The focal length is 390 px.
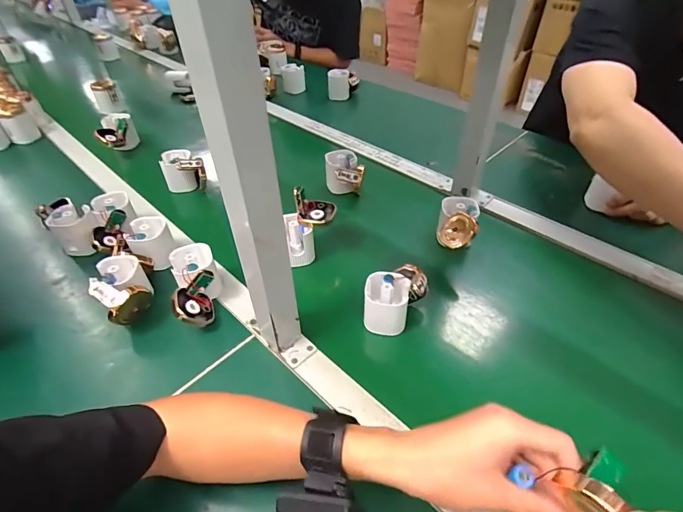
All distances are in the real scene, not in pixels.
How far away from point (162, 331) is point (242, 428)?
0.804 feet

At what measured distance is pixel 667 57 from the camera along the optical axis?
0.693 meters

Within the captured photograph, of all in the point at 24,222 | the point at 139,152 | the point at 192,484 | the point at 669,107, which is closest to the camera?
the point at 192,484

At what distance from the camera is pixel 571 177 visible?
0.743 metres

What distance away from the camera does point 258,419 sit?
338 millimetres

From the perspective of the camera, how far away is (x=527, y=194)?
2.673ft

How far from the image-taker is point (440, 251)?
0.639 m

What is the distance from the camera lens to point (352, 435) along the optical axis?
0.301 meters

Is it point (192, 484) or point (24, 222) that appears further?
point (24, 222)

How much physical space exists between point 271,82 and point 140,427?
101.8cm

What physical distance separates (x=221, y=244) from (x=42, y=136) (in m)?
0.554

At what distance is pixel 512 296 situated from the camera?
0.560 m

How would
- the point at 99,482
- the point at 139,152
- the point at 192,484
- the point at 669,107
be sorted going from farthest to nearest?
the point at 139,152 > the point at 669,107 > the point at 192,484 > the point at 99,482

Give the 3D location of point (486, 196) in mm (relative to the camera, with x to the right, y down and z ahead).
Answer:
(271, -111, 725)

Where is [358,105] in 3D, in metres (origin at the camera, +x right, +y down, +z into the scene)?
(0.048, -0.438, 1.129)

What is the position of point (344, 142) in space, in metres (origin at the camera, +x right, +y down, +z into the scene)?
(0.006, -0.268, 0.916)

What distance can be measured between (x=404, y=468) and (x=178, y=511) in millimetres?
218

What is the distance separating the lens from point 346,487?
296mm

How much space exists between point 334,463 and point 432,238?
1.458ft

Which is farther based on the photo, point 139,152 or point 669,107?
point 139,152

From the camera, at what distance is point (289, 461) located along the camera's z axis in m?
0.316

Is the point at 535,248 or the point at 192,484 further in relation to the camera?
the point at 535,248

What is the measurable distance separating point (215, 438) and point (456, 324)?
0.327m
